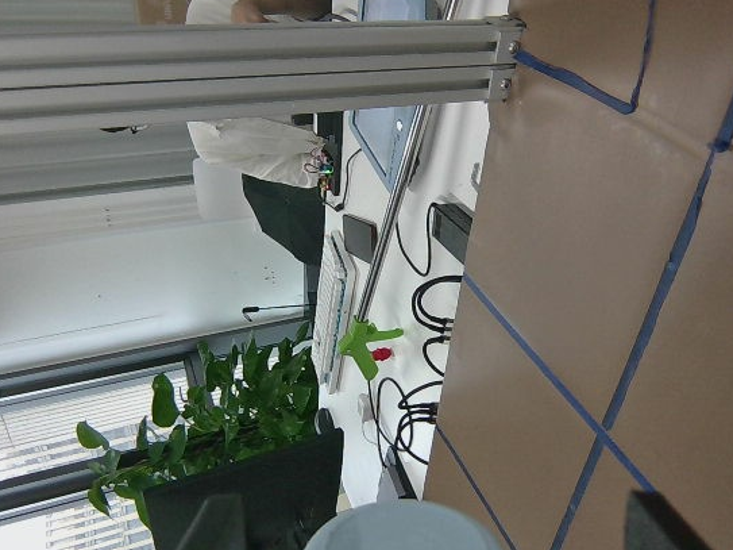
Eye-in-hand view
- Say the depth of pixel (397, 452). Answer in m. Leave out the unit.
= 1.199
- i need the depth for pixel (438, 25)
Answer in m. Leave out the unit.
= 0.497
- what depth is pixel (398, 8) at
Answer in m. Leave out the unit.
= 0.823
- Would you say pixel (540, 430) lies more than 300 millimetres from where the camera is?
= yep
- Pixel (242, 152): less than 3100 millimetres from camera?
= yep
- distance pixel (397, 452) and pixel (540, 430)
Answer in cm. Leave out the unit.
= 63.8
